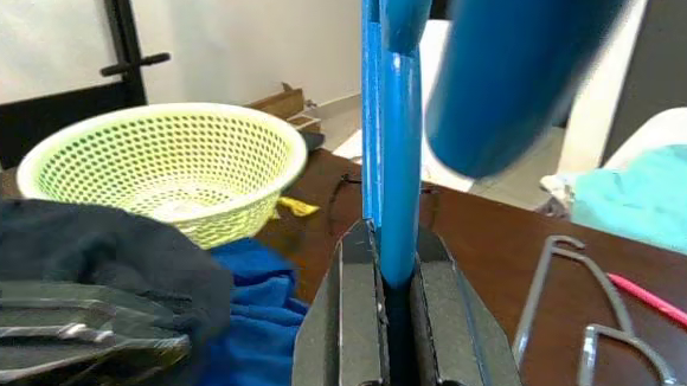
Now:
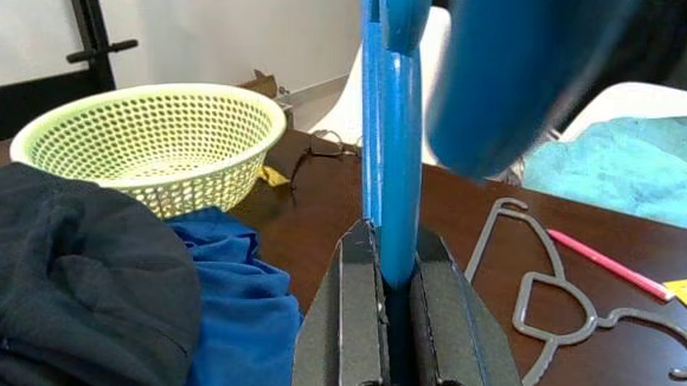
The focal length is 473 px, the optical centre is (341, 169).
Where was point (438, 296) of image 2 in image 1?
on the gripper
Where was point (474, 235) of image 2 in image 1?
[526, 277]
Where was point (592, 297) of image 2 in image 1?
[666, 357]
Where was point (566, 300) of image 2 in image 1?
[637, 359]
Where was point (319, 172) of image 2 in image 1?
[356, 200]
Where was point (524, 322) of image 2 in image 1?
[590, 385]
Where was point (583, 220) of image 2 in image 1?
[645, 263]
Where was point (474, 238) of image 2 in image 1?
[526, 281]
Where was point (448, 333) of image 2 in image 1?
on the gripper
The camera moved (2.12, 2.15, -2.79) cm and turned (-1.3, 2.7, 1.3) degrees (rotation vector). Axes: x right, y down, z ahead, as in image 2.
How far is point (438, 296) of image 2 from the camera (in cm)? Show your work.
In image 1: it moves with the camera, so can't triangulate
Depth ≈ 7.7 cm
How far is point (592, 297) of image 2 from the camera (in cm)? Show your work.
In image 1: (666, 357)
Lens distortion: small
Without the rotation = (666, 357) rotated by (1.3, -2.7, -1.3) degrees = (636, 332)
Shift in x = 636 - 592 = 44 px
Pixels from centre = 636 - 341 = 295 px
Depth = (focal length * move right - pixels from centre * move ahead) / shift = (473 * 2.12 - 295 * (-2.79)) / 44 = (1002.76 - (-823.05)) / 44 = 1825.81 / 44 = 41.5 cm
